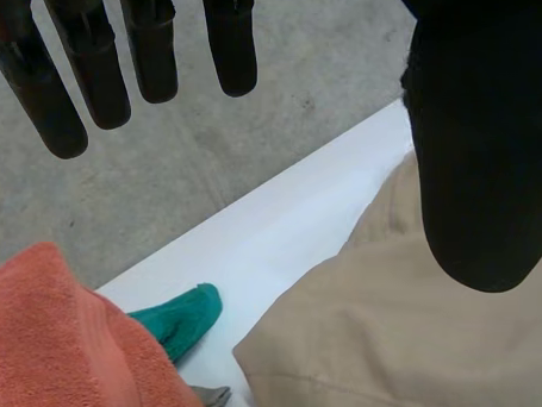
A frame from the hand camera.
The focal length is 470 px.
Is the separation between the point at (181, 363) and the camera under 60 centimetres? Yes
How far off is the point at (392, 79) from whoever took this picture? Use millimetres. Around 872 millimetres
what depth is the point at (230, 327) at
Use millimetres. Around 392 millimetres
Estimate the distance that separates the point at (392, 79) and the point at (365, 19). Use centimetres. Around 11.6 centimetres
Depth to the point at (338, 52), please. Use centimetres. Around 81.4 centimetres
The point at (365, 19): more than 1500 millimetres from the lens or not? No
